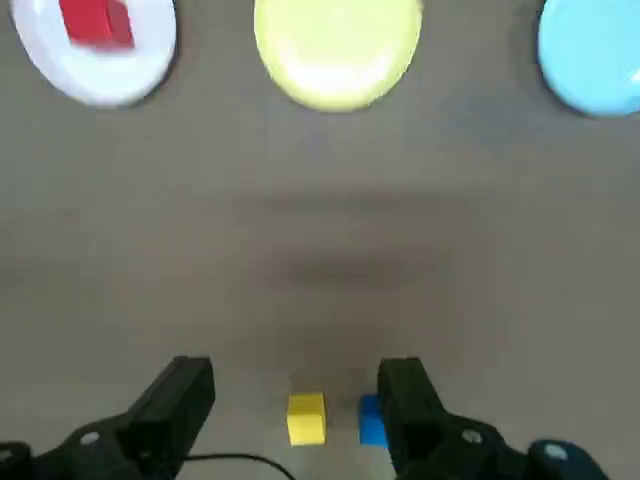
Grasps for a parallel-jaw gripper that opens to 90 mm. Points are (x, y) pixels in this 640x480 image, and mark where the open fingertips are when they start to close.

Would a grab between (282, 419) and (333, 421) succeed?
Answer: Yes

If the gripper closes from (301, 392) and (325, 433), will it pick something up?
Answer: Yes

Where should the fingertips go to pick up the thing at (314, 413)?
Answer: [[283, 415], [331, 413]]

